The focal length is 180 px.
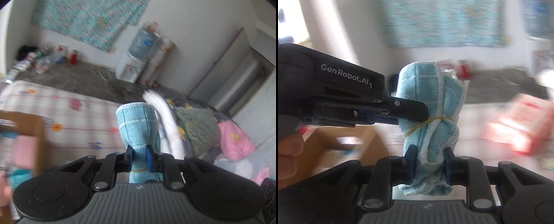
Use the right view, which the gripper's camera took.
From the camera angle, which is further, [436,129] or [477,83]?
[477,83]

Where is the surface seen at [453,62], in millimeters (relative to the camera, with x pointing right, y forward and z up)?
(366, 1770, 494)

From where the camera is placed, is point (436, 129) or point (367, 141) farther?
point (367, 141)

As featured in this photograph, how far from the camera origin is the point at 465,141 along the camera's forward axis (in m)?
0.441

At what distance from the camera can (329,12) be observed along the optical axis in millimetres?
1425

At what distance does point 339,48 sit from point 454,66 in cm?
116.2

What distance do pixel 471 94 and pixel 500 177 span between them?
145.3 cm

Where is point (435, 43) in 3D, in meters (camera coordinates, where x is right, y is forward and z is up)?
(0.184, 1.715, 0.667)

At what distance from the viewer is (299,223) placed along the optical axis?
4.3 cm

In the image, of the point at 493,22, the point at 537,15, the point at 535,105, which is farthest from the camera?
the point at 493,22

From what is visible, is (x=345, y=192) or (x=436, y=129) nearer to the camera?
(x=345, y=192)

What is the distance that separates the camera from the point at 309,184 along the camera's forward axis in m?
0.064

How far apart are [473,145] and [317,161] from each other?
0.497 meters

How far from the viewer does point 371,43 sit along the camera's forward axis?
1799mm

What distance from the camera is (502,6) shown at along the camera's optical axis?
49.85 inches

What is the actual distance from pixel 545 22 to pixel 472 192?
1.577 m

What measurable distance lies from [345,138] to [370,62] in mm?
1419

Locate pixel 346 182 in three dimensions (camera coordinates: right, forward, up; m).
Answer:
(-0.029, 0.070, -0.029)

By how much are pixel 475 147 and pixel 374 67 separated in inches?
64.84

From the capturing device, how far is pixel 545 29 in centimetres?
107.9

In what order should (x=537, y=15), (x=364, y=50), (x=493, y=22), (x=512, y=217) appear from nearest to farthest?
(x=512, y=217)
(x=537, y=15)
(x=493, y=22)
(x=364, y=50)

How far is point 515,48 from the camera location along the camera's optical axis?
4.767 ft

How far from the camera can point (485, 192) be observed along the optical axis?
0.062 meters
